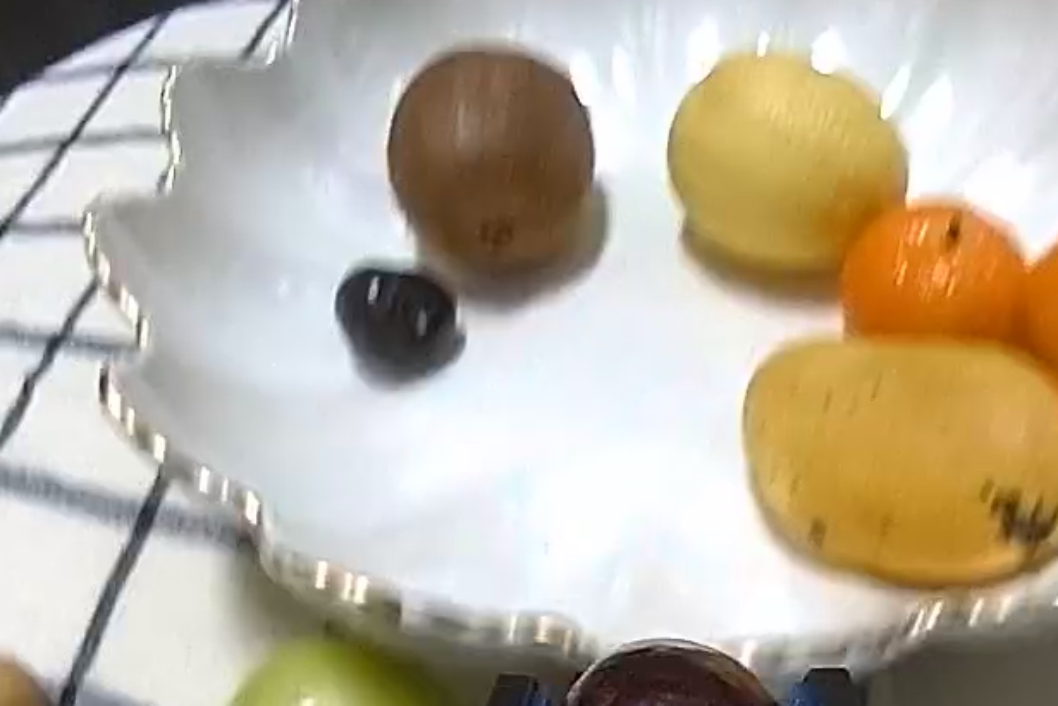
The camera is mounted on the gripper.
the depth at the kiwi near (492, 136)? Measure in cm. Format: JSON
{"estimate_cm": 25.3}
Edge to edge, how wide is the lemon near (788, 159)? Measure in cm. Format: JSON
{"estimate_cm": 5.6}
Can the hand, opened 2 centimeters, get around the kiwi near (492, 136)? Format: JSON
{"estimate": false}
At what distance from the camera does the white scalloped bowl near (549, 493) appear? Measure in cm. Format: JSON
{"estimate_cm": 23.9}
